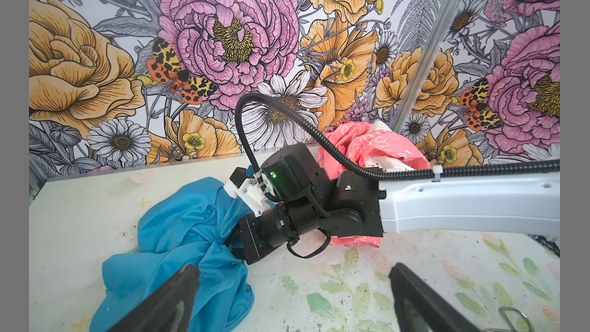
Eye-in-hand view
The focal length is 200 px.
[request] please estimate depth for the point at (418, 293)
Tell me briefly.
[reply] 0.078 meters from the camera.
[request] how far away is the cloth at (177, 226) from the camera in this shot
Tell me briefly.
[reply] Looks like 0.369 meters.
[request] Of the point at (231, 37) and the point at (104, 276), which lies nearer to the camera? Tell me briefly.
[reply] The point at (104, 276) is nearer.
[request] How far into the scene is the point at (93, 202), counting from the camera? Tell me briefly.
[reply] I'd estimate 0.436 meters.
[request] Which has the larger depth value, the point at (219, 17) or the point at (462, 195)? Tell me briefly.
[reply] The point at (219, 17), by depth.
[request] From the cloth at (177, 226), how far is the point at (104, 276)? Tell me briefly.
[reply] Approximately 0.112 meters.
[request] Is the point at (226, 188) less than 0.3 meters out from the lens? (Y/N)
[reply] N
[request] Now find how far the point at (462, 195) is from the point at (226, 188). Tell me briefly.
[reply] I'd say 0.327 meters.
